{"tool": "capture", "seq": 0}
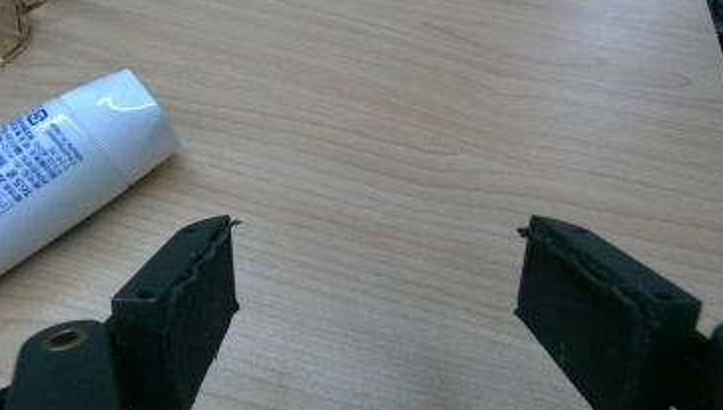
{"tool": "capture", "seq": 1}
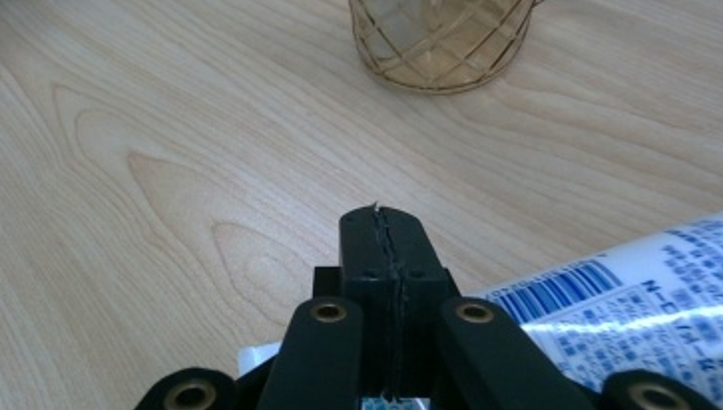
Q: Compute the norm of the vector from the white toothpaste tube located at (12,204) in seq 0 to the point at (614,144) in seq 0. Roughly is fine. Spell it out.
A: Twenty-four centimetres.
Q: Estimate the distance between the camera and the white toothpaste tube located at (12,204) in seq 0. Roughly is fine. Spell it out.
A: Thirteen centimetres.
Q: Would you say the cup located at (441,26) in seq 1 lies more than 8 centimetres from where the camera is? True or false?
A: True.
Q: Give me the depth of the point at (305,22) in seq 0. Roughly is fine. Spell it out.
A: Twenty-four centimetres.
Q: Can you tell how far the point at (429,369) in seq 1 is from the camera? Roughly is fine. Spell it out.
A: Eight centimetres.
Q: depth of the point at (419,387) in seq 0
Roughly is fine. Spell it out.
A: Thirteen centimetres.
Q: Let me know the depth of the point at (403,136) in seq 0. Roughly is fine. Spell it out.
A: Twenty centimetres.
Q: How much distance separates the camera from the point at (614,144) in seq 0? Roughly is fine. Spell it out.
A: Twenty centimetres.
